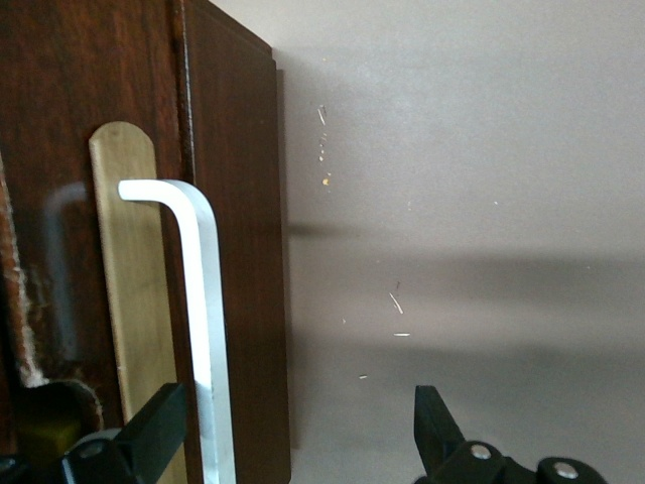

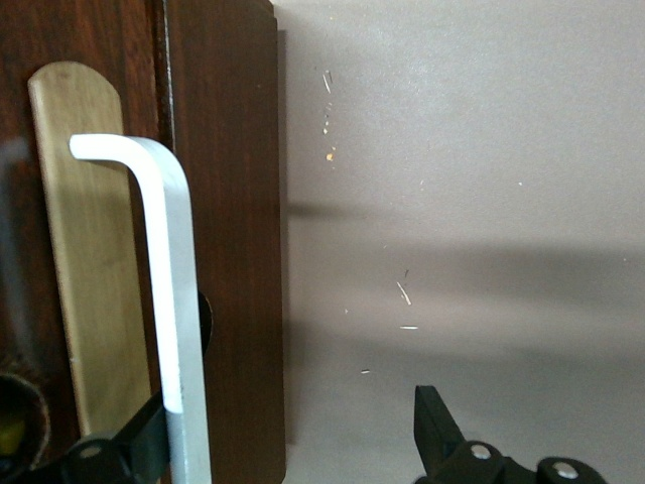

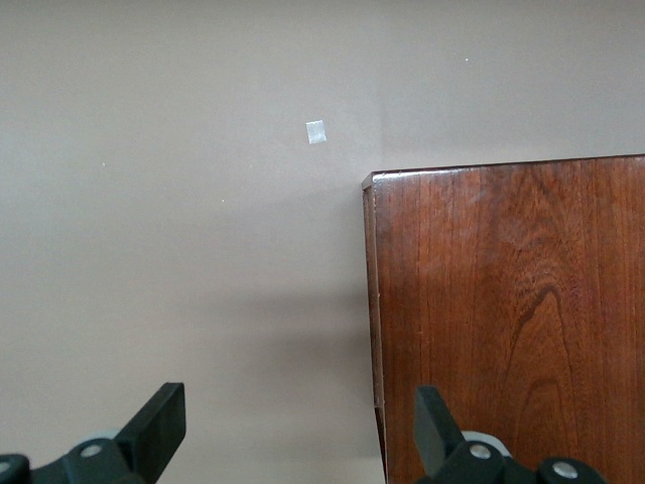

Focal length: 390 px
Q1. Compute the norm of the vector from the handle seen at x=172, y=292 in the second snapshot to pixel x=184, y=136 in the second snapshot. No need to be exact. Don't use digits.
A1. seven centimetres

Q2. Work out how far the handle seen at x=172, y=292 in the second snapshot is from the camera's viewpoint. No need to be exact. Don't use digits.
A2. twelve centimetres

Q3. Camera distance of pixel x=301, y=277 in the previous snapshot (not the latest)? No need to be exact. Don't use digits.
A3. twenty-eight centimetres

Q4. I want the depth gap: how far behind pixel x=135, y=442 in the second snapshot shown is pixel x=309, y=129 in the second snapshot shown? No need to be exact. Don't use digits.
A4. fourteen centimetres

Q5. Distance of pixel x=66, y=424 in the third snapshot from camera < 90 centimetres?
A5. yes

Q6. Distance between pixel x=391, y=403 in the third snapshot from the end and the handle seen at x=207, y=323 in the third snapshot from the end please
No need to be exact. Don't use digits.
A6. twenty centimetres

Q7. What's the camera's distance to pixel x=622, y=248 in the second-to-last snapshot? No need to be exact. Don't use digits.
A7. twenty-one centimetres

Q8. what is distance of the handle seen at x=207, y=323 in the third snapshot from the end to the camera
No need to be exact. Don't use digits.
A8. fourteen centimetres

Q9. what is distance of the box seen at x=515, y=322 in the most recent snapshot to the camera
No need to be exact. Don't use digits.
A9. thirty-six centimetres

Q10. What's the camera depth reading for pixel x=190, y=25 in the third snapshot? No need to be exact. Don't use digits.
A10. fifty-three centimetres

